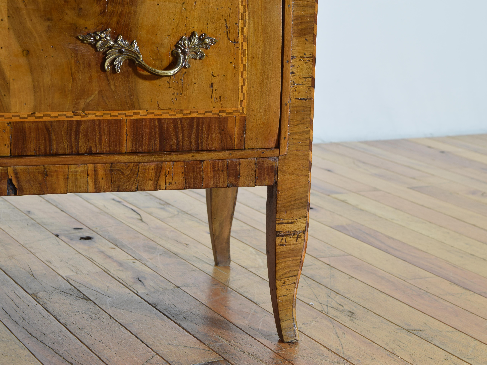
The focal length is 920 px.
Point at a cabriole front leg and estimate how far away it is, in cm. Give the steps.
Location: (286, 253)
Edge pixels: (279, 171), (286, 341)
Span in the image = √((286 - 279)² + (341 - 171)²) = 170 px
Real span ≈ 19.4 cm
Depth = focal length · real span / span in the image = 920 · 19.4 / 170 = 105.0 cm
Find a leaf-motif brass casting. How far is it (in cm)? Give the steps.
Location: (135, 54)
Edge pixels: (78, 36), (214, 44)
Span in the image = √((214 - 78)² + (44 - 36)²) = 136 px
Real span ≈ 13.4 cm
Depth = focal length · real span / span in the image = 920 · 13.4 / 136 = 90.6 cm
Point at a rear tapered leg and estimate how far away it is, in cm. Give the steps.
Location: (220, 221)
Edge pixels: (220, 265), (221, 188)
Span in the image = √((221 - 220)² + (265 - 188)²) = 77 px
Real span ≈ 10.8 cm
Depth = focal length · real span / span in the image = 920 · 10.8 / 77 = 129.0 cm
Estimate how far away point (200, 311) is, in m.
1.174
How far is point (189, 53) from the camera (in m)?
0.926
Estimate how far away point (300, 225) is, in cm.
104.0
